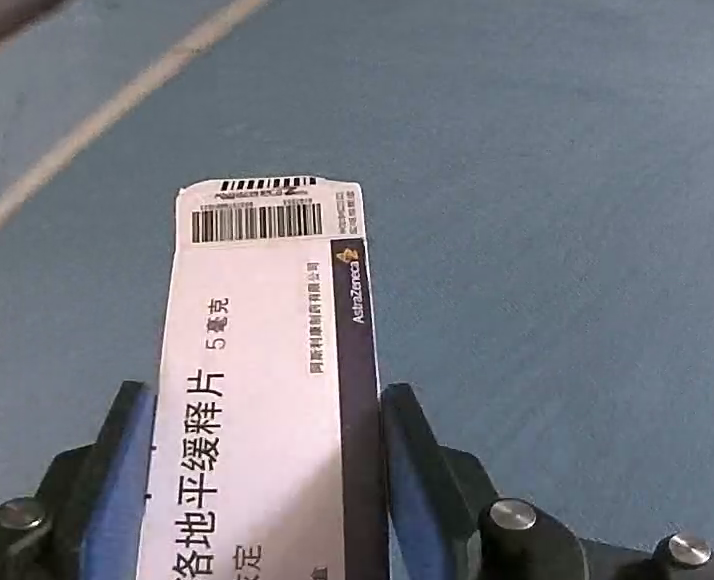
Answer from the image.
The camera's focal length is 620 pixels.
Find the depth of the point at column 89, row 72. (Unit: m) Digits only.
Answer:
0.374
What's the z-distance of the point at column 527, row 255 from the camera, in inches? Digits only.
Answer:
7.9
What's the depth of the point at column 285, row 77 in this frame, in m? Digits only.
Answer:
0.300
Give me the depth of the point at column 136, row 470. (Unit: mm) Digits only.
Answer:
101
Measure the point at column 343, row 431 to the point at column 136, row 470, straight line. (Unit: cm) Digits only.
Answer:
3.9
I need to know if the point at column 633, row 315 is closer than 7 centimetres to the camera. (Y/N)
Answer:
N.
